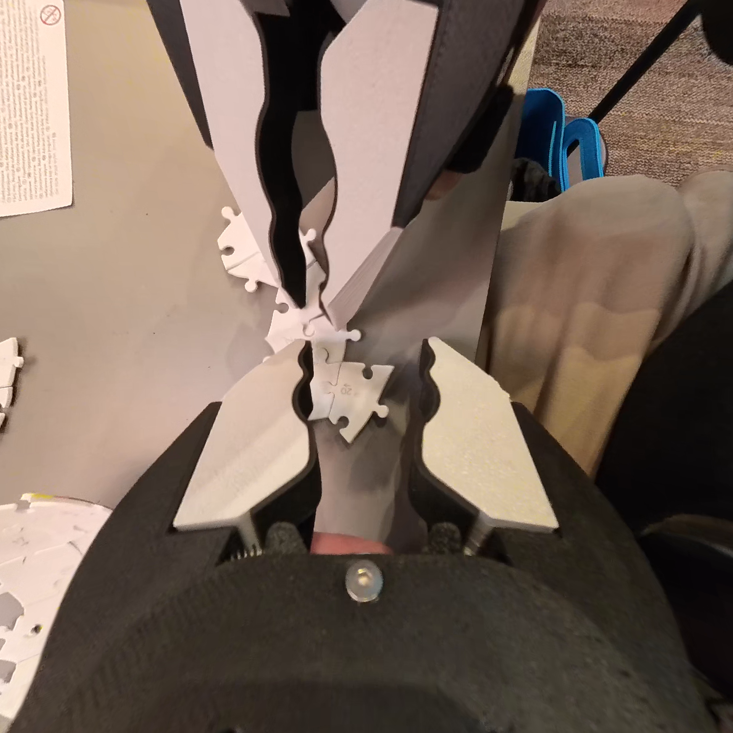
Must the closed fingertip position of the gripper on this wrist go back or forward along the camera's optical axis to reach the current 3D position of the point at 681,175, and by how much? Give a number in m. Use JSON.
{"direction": "forward", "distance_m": 0.631}

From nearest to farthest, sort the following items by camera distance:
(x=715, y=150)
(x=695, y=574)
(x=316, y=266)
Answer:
(x=695, y=574) < (x=316, y=266) < (x=715, y=150)

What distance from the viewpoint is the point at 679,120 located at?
77.7cm

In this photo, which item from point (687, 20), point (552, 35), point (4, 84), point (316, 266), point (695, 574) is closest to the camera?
point (695, 574)

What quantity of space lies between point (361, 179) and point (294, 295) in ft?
0.212

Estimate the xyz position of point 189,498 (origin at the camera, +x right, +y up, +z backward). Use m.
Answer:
(-0.037, -0.028, -0.065)

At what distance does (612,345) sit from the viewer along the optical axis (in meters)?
0.136

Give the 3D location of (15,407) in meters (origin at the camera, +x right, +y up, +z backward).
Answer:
(-0.189, -0.022, -0.165)

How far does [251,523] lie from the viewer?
0.202 feet

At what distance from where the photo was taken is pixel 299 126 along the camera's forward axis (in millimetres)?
156

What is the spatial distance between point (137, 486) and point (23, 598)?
0.151 metres

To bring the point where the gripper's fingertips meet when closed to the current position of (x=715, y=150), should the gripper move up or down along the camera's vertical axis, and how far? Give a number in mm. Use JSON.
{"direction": "up", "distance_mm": 530}

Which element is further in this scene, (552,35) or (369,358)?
(552,35)

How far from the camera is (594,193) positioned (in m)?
0.163

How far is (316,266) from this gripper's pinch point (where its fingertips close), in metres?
0.047

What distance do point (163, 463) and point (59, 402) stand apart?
0.146 metres

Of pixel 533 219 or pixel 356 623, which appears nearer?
pixel 356 623

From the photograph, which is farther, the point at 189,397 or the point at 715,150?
the point at 715,150

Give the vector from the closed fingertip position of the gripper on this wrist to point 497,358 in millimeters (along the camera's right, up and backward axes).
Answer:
(68, -6, -18)

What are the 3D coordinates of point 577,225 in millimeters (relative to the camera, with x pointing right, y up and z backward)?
(107, 72, -156)

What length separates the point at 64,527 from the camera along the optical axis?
13.7 cm

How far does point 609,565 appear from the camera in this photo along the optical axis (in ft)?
0.178

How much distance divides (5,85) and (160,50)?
0.092 meters

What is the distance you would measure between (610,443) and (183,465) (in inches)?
6.23

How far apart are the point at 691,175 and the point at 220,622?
0.294m

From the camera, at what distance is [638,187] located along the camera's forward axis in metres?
0.156

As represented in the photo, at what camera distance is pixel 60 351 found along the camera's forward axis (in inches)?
6.45
